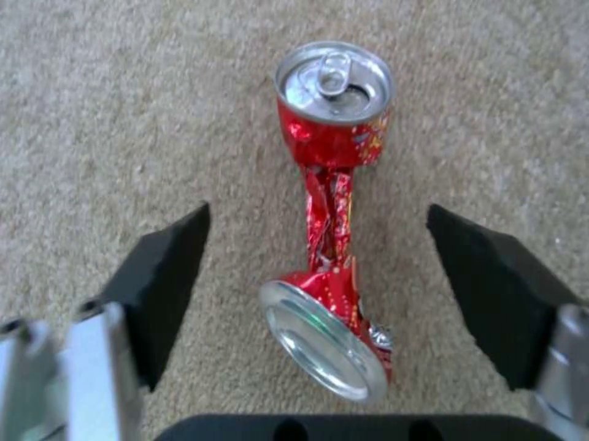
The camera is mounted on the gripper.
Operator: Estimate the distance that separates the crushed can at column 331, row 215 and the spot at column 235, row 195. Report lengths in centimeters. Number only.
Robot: 5.4
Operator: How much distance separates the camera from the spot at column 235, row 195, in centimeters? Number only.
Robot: 15.0
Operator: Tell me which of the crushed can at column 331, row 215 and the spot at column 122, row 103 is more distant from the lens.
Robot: spot at column 122, row 103
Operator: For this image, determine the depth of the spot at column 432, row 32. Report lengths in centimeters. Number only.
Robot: 14.7
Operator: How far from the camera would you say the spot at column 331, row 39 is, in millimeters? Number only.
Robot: 154
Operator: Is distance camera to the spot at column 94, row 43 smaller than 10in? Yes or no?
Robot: yes
